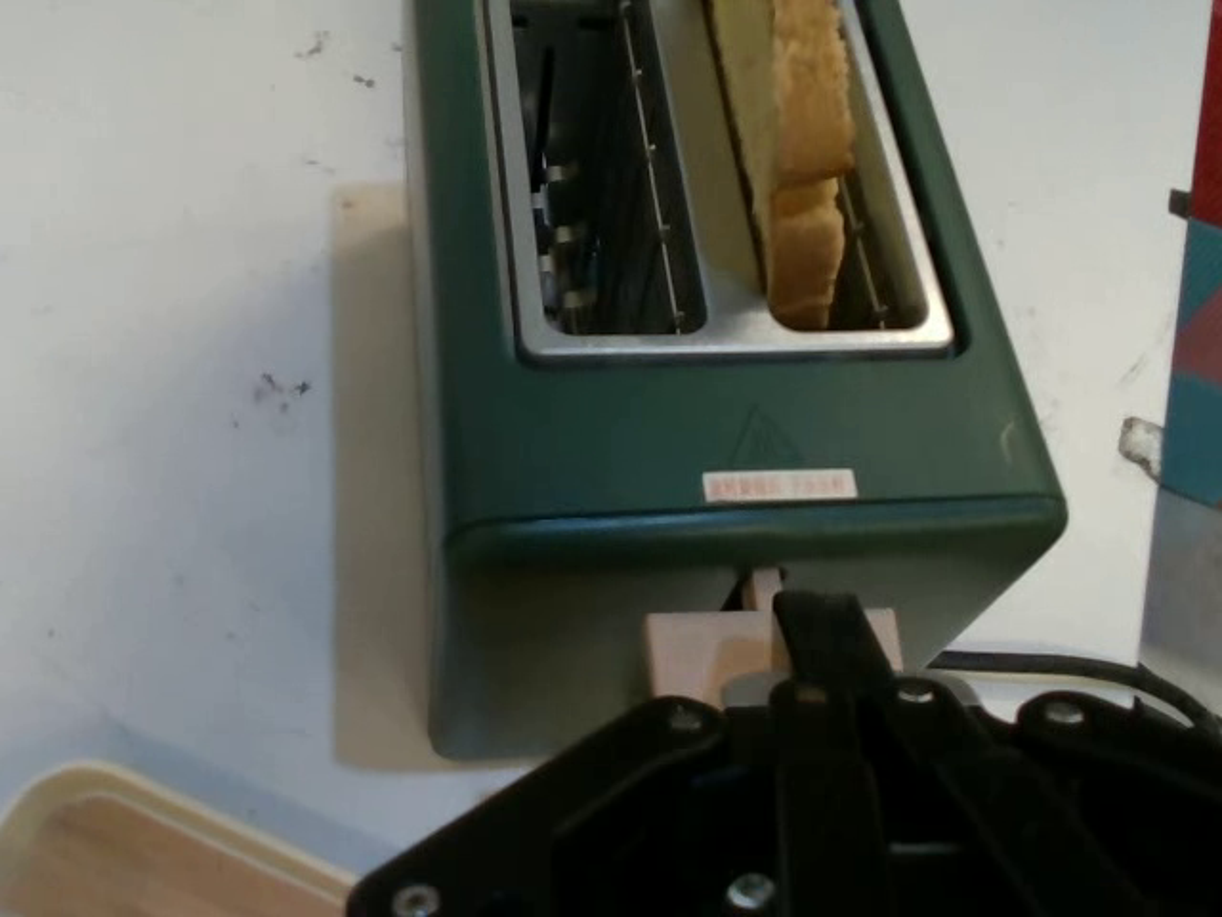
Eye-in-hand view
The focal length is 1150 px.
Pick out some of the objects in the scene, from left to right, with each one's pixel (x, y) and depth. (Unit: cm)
- wooden tray: [86, 839], 32.2 cm
- green toaster: [619, 423], 22.4 cm
- bread slice: [783, 63], 21.5 cm

